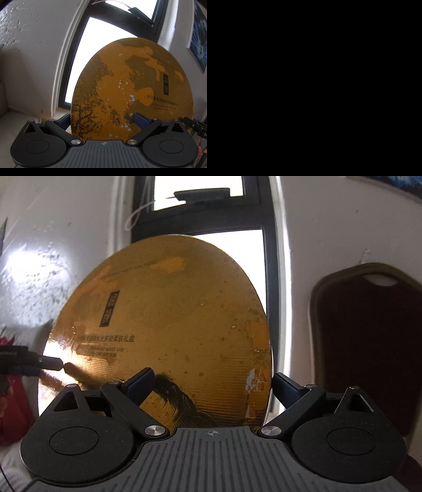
**Question:** How far away does the wall at x=32, y=58 sit from the point where this was shot? A rough figure will do.
**Answer:** 35 centimeters

**Question:** How far apart are the round golden gift box at x=136, y=90 and the wall at x=32, y=58 in real space, point to point? A rough figure will do.
**Answer:** 47 centimeters

**Question:** What's the depth of point x=83, y=159 in this frame? A rough figure will do.
**Answer:** 4 centimeters

**Question:** Measure the straight-line distance from point x=97, y=96 to point x=83, y=159. A rough figure will do.
**Answer:** 8 centimeters

**Question:** Range to point x=81, y=116? A rough figure will do.
**Answer:** 11 centimeters

**Question:** Looking at this photo, what's the depth of the round golden gift box at x=136, y=90? A rough figure will do.
**Answer:** 13 centimeters

**Question:** Pick the nearer of point x=110, y=36 and point x=115, y=127.
**Answer:** point x=115, y=127

**Question:** Out of point x=108, y=8 and point x=97, y=96, which is closer in?
**Answer:** point x=97, y=96

